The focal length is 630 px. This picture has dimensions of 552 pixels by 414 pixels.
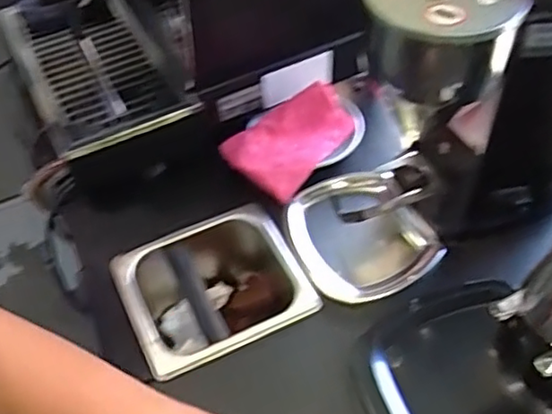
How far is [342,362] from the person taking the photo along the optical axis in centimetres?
58.8

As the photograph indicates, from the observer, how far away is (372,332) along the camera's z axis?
0.619 m

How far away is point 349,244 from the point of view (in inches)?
30.79

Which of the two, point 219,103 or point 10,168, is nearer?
point 219,103

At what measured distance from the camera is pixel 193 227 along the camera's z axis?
71.1cm

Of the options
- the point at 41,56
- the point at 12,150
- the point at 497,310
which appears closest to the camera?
the point at 497,310

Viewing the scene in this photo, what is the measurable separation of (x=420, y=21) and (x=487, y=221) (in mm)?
253

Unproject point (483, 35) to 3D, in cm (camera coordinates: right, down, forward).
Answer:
(15.0, -12.4, 45.9)

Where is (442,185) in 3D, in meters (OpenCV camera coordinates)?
(0.173, -0.023, 0.663)

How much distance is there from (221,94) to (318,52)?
13.0 centimetres

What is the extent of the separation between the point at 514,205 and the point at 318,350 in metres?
0.236

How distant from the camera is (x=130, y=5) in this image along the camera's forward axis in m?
0.914

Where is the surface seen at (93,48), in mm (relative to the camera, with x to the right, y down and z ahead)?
(-253, -219, 874)

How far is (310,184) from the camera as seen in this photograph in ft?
2.397

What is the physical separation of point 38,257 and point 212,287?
4.469 feet

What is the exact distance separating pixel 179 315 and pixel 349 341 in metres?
0.210

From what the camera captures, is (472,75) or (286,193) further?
(286,193)

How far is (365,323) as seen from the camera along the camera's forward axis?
2.050 ft

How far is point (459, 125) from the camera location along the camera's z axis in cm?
56.5

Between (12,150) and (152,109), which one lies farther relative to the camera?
(12,150)

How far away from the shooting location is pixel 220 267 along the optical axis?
789mm

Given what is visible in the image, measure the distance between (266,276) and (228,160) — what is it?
0.144m

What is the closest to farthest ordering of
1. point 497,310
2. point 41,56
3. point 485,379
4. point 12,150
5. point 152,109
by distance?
point 497,310
point 485,379
point 152,109
point 41,56
point 12,150
